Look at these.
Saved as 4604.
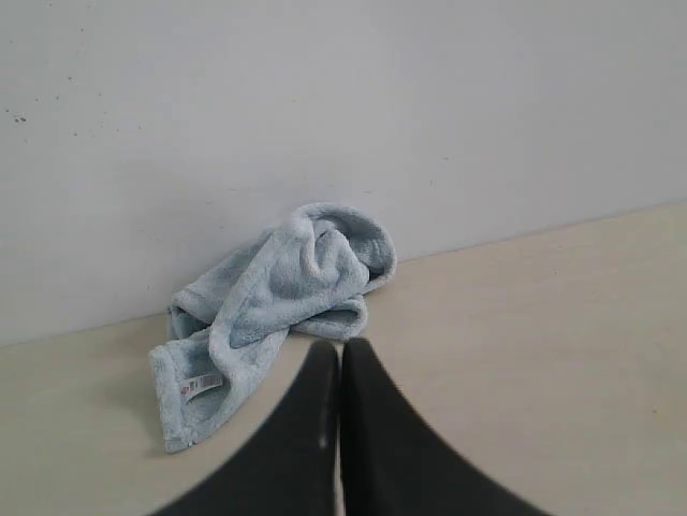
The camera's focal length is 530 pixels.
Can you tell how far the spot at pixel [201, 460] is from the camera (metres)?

0.463 m

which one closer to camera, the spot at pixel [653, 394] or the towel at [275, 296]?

the spot at pixel [653, 394]

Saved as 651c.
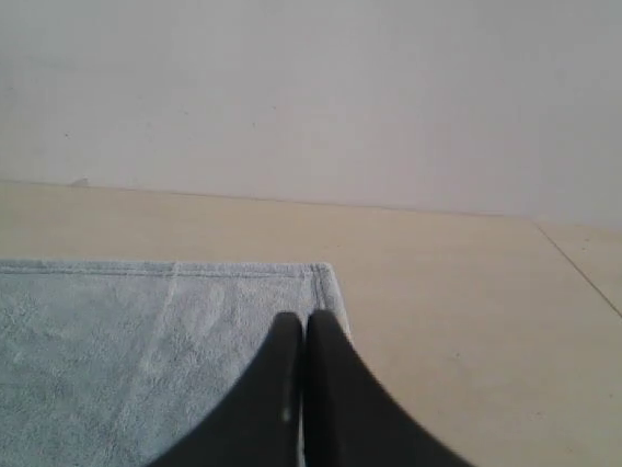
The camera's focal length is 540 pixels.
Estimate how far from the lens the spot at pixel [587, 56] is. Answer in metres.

0.616 m

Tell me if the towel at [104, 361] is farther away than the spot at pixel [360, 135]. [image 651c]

no

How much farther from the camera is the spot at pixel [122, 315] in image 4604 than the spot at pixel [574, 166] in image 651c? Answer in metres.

0.110 m

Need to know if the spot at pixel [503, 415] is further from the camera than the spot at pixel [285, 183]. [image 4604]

no

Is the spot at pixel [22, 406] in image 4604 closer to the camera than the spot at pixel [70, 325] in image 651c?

no

